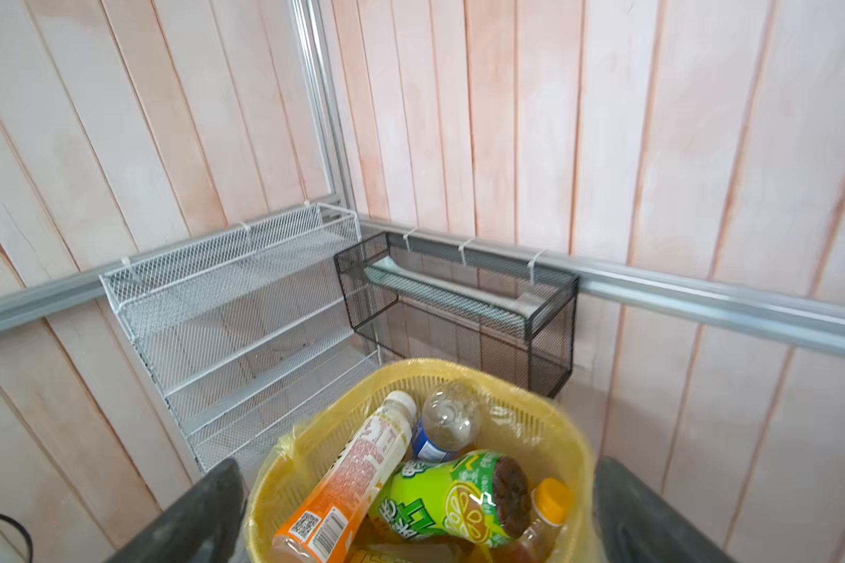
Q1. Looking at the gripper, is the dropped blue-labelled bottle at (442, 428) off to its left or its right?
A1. Right

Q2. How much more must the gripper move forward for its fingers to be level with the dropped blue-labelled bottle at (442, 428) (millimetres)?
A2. 215 mm

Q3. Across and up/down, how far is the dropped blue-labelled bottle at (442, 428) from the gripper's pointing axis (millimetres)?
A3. 31 mm to the right, 228 mm down

